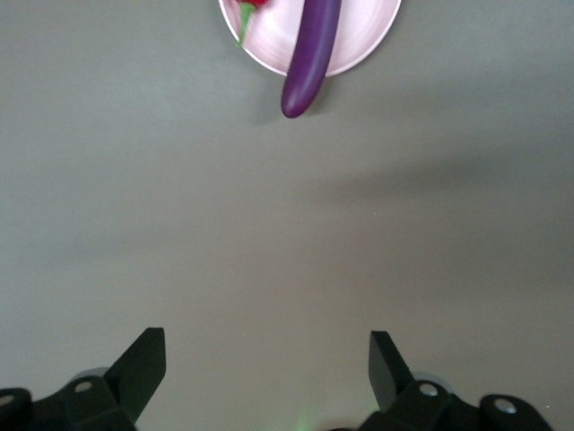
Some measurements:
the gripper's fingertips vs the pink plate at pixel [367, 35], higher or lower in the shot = lower
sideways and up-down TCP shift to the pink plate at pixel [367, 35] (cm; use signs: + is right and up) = +9.6, +24.7
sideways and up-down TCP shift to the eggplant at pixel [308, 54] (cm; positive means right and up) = +2.9, +21.3
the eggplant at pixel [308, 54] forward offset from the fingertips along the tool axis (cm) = 20.8
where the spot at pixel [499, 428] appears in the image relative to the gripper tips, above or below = below
